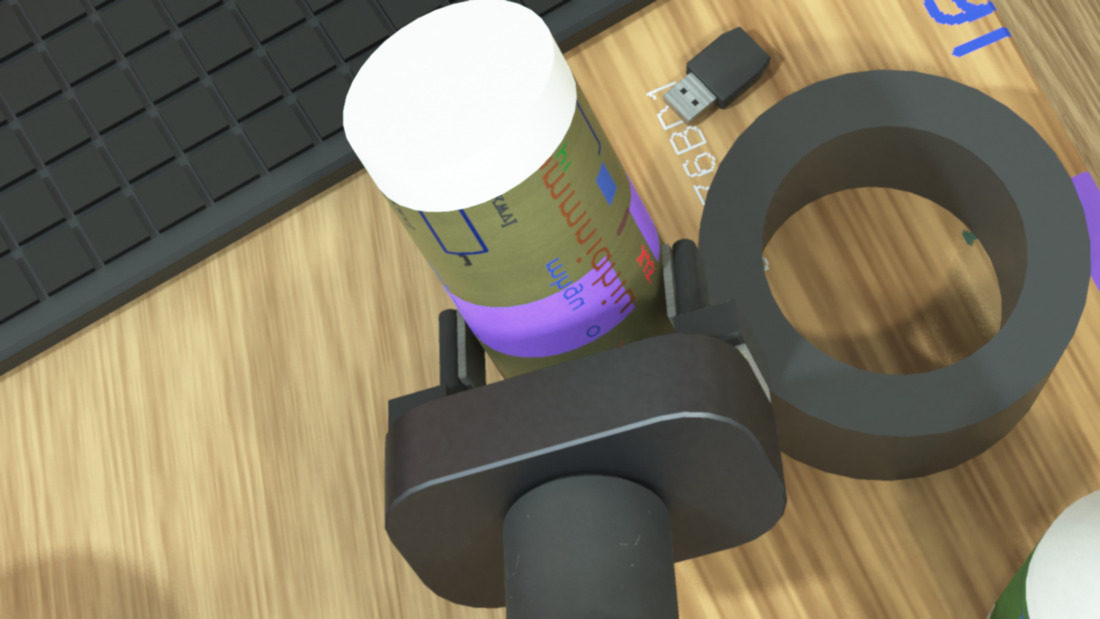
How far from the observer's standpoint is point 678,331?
0.61 meters

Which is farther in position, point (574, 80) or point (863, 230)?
point (863, 230)

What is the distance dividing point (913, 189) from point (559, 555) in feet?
0.77

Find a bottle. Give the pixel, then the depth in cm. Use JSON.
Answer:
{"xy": [508, 185], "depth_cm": 58.8}

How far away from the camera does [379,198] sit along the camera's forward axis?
766mm

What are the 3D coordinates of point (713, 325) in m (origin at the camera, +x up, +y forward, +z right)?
(-0.004, 0.612, 0.040)

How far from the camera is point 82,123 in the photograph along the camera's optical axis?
76.1 centimetres

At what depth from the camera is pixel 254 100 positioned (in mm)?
759

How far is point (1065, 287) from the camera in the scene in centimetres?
70.3

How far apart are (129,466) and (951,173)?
261 millimetres

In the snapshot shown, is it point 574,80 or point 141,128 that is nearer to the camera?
point 574,80

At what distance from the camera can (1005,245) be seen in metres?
0.74

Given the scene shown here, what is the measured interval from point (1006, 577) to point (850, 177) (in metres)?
0.13

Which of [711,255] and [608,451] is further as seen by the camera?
[711,255]

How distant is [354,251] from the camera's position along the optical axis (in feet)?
2.50

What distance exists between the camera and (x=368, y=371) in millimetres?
748

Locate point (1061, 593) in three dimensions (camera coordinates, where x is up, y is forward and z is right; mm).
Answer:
(-71, 616, 128)

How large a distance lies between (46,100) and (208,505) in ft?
0.45
